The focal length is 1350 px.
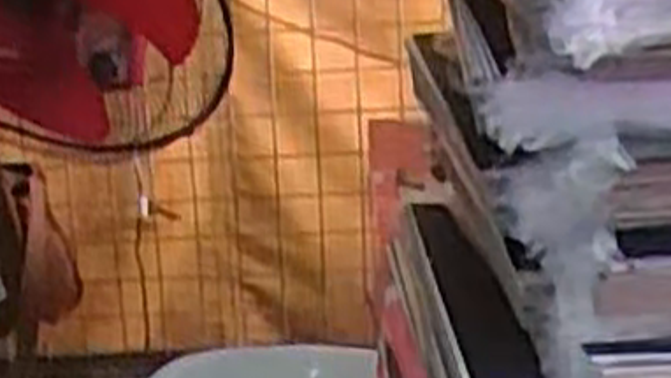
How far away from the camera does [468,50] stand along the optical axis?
113.9cm

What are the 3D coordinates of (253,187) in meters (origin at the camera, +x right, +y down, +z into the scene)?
(-0.122, -0.003, 2.010)

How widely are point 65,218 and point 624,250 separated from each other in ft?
3.98

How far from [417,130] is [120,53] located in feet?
1.26

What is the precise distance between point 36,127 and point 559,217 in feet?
2.95

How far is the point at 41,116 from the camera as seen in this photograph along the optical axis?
1612 mm

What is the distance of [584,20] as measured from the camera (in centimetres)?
81.1

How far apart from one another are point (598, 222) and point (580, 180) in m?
0.05

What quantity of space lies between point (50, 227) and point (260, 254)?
36.8 centimetres

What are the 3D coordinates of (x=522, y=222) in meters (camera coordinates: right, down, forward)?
(0.127, 0.023, 0.933)

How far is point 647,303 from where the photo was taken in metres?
0.90

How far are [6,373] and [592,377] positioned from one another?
1.20 meters

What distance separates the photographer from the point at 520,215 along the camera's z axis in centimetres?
92.6

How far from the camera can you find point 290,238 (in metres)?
2.02

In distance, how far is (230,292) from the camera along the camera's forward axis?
7.033 feet

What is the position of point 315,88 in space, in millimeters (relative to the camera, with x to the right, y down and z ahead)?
(-29, -142, 1919)

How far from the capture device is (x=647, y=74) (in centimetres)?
85.0

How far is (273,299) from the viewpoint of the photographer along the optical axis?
2.11 m
